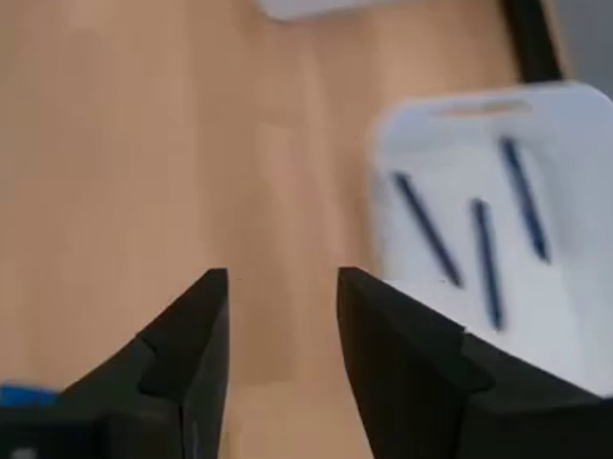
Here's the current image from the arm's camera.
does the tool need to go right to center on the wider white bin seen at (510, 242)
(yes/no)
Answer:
Yes.
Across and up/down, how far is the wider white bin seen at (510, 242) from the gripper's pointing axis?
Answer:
It's 17.1 cm right and 8.8 cm down in the gripper's frame.
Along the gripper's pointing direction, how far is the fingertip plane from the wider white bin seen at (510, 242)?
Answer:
The wider white bin seen at (510, 242): 22.0 cm.
